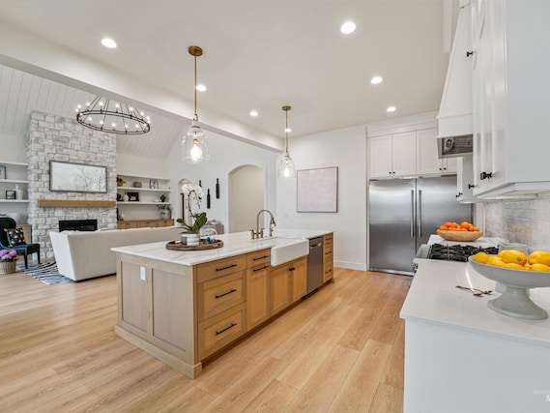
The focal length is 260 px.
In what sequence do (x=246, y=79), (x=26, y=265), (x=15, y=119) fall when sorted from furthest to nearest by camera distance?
1. (x=15, y=119)
2. (x=26, y=265)
3. (x=246, y=79)

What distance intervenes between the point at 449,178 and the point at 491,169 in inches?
149

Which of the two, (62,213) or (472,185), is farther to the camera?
(62,213)

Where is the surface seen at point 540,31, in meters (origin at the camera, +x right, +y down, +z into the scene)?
(0.77, -0.51, 0.78)

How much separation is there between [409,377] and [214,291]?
57.1 inches

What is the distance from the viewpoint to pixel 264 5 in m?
2.05

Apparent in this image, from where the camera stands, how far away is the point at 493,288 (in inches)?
52.4

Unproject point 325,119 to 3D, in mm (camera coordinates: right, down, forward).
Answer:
(893, -1557, 4732)

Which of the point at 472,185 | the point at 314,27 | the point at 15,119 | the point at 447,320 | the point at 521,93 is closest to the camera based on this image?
the point at 521,93

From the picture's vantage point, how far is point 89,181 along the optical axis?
6.75 meters

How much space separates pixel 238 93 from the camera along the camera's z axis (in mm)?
3564

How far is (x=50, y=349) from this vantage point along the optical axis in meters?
2.24

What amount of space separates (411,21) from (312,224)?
3927mm

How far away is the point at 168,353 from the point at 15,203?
6588 mm

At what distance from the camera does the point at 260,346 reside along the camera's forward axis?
7.66ft

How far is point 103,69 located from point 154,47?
27.7 inches

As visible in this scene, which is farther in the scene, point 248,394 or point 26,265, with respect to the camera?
point 26,265

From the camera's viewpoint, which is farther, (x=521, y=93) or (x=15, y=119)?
(x=15, y=119)

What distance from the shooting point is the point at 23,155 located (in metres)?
6.12

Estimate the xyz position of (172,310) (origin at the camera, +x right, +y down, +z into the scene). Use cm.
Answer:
(-79, 80, 202)

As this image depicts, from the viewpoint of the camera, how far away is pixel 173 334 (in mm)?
2029

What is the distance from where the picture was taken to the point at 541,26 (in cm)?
78

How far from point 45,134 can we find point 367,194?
725 centimetres
